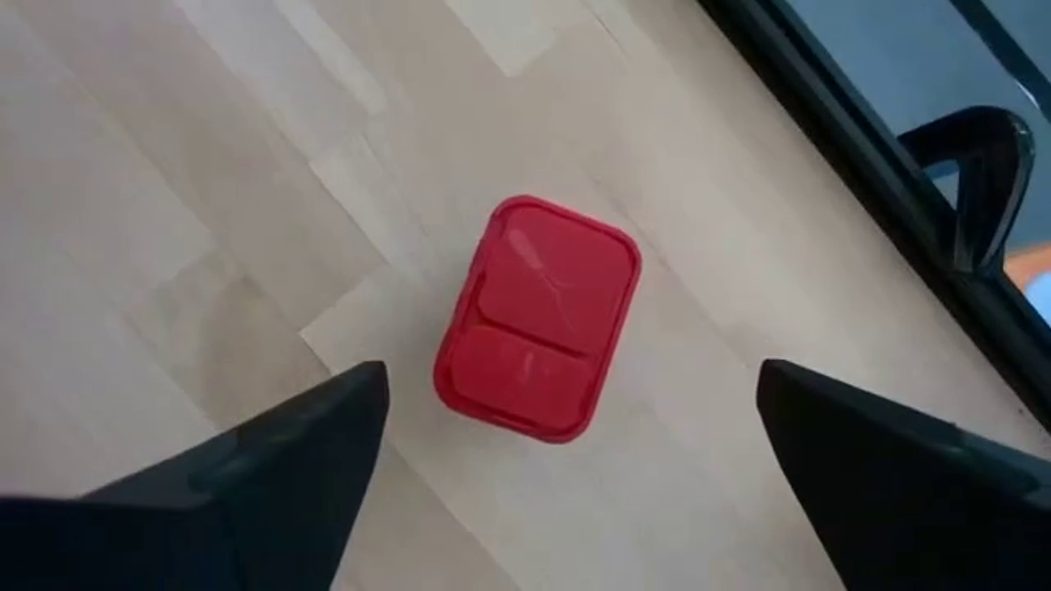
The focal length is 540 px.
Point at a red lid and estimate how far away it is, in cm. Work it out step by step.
Pixel: (555, 265)
Endpoints: (502, 424), (572, 213)
Size in the image = sqrt((572 - 502)^2 + (424 - 213)^2) = 222 px
True size ≈ 6.4 cm
Depth = focal length * true size / size in the image = 540 * 6.4 / 222 = 15.6 cm
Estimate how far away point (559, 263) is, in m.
0.155
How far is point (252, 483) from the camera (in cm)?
6.3
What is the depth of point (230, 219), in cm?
22.1
